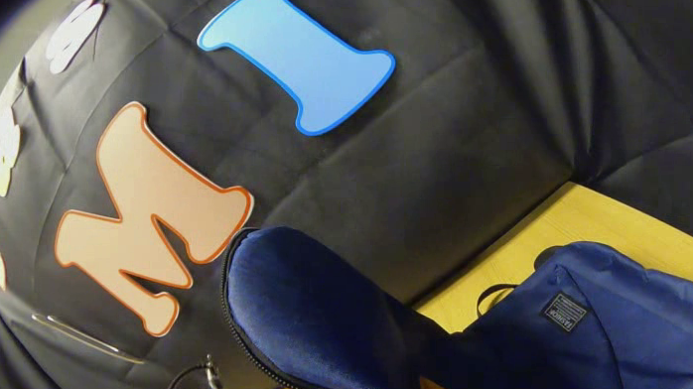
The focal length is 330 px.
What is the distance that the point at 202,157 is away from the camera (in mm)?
399

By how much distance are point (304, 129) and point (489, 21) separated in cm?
29.8

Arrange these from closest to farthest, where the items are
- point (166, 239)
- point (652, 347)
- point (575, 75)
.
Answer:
point (652, 347), point (575, 75), point (166, 239)

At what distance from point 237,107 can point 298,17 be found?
15.8cm

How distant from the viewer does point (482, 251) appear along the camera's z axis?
45.7 centimetres

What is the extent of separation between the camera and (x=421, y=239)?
0.431m

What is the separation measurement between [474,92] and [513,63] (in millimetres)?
81

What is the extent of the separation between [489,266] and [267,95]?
0.412 m

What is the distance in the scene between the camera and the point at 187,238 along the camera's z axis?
1.388 ft

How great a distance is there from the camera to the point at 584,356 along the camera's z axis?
0.166 metres

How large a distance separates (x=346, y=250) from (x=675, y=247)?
1.390ft

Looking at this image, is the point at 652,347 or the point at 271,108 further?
the point at 271,108

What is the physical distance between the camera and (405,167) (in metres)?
0.398

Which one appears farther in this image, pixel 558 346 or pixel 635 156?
pixel 635 156

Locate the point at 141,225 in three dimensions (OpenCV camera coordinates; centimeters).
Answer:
(-32.3, 3.7, 41.9)

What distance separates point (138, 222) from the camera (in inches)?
16.45

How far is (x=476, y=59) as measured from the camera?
0.358m

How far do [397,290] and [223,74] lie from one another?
0.438m

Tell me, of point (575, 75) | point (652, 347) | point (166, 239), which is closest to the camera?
point (652, 347)

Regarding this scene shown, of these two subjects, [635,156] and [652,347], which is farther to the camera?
[635,156]

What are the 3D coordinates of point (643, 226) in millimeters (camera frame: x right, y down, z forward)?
(350, 25, 253)

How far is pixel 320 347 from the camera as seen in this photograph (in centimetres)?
10.0

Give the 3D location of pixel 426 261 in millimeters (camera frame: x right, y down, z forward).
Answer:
(117, 111, 446)
